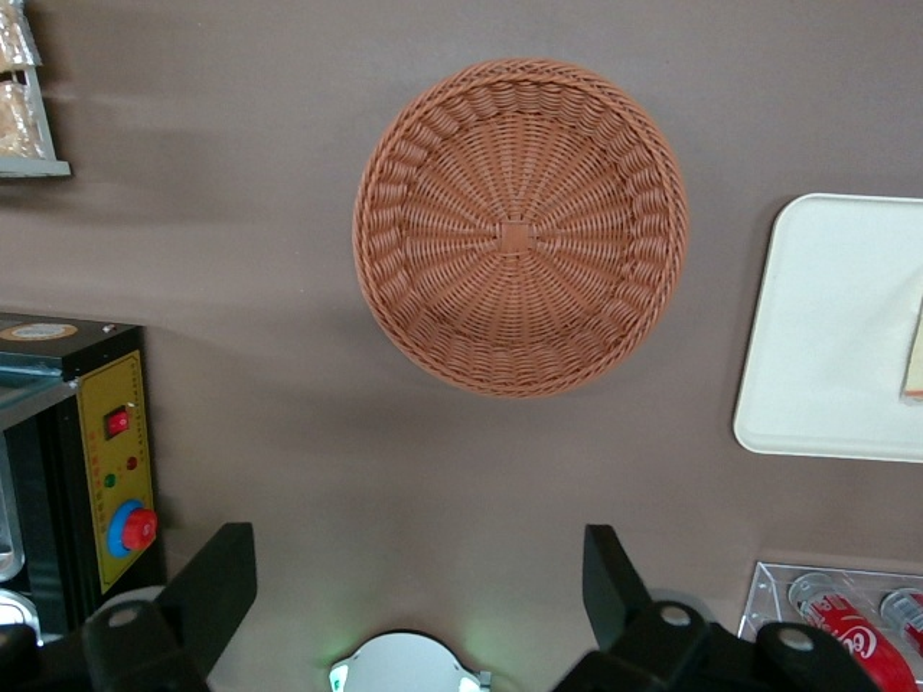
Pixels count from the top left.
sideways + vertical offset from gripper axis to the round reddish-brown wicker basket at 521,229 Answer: Right 67 millimeters; up 107 millimeters
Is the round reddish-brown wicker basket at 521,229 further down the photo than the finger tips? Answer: No
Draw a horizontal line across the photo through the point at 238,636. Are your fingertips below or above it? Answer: Above
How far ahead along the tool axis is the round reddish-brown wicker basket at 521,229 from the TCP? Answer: 390 millimeters
